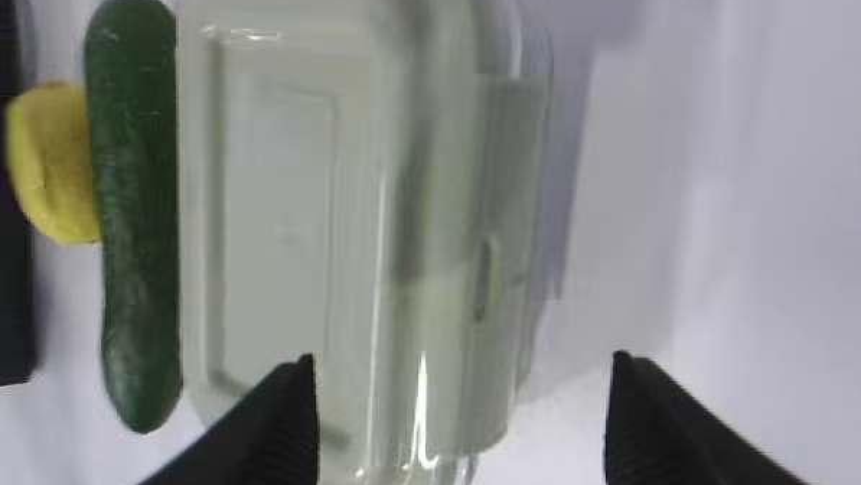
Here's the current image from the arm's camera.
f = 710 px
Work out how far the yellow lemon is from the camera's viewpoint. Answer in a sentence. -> Along the camera's viewing axis, the yellow lemon is 28 centimeters out.
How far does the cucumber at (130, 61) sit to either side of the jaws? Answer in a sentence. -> The lateral shift required before the jaws line up with the cucumber at (130, 61) is 11 centimeters left.
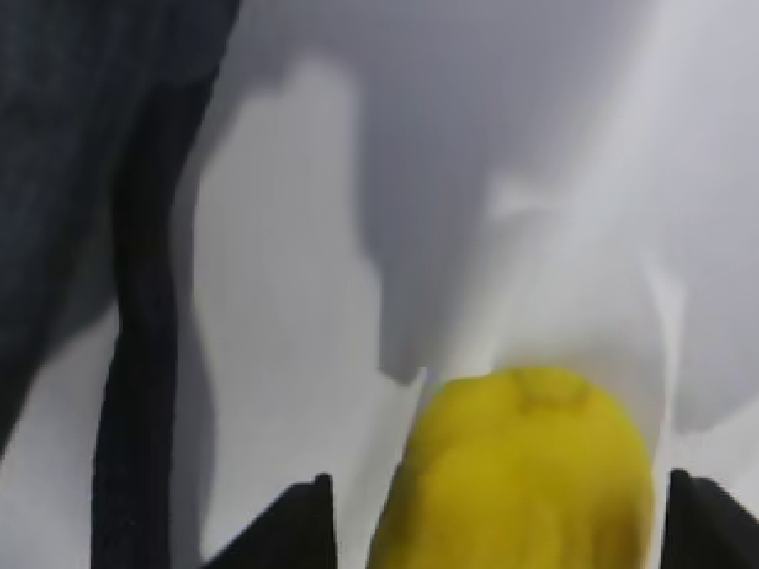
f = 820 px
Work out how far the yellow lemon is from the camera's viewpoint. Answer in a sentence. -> Along the camera's viewing axis, the yellow lemon is 12 centimeters out.
